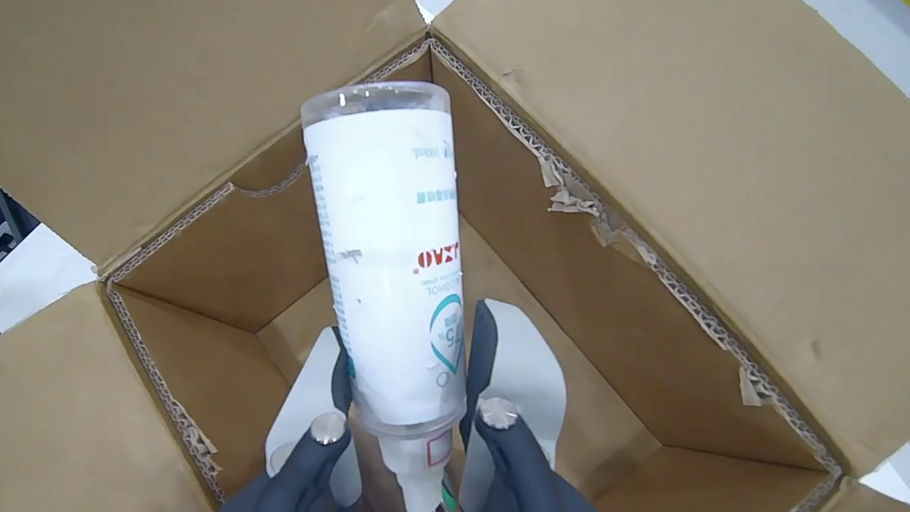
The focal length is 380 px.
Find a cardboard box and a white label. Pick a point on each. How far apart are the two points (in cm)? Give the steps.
Cardboard box: pixel (731, 287), depth ≈ 16.2 cm
White label: pixel (385, 179), depth ≈ 9.8 cm
Offset across the image ≈ 14.7 cm
Depth offset = 16.2 − 9.8 = 6.4 cm
Distance = √(offset across the image² + depth offset²) = √(14.7² + 6.4²) = 16.0 cm
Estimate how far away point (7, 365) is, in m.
0.19
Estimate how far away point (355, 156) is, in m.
0.10
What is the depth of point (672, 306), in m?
0.18
